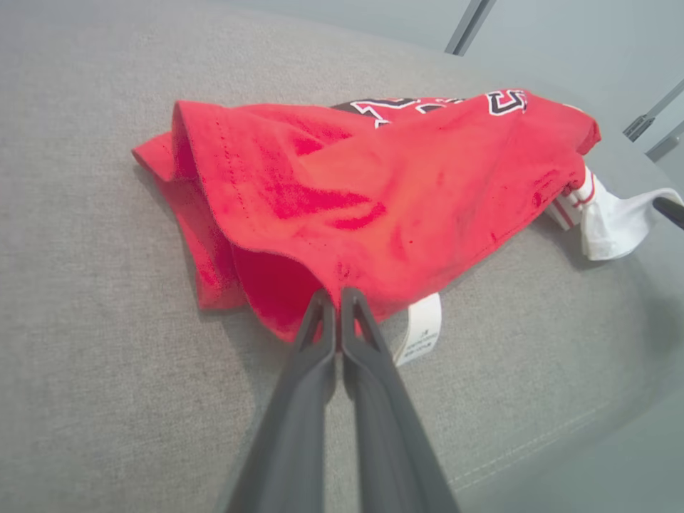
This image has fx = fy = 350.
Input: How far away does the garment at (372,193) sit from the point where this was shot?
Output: 16.4 centimeters
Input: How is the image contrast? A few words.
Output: Hazy and washed out
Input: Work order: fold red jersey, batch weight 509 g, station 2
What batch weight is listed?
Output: 509 g
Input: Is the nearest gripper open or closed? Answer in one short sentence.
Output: The nearest gripper is closed, with its tips nearly together.
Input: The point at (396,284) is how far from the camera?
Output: 13.5 centimeters
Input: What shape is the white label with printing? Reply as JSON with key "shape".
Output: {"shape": "roughly rectangular"}
